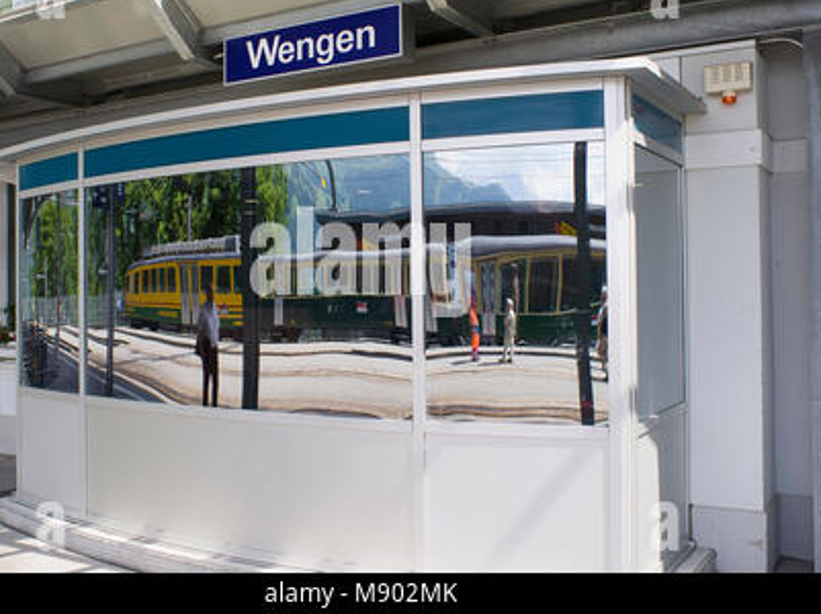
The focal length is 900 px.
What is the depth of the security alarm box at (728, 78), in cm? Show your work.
Edges: (703, 80), (753, 76)
True size ~ 26.0 cm
Size in pixels = sqrt((753 - 703)**2 + (80 - 76)**2) = 50 px
Distance = focal length * true size / size in pixels = 900 * 26.0 / 50 = 468.0 cm
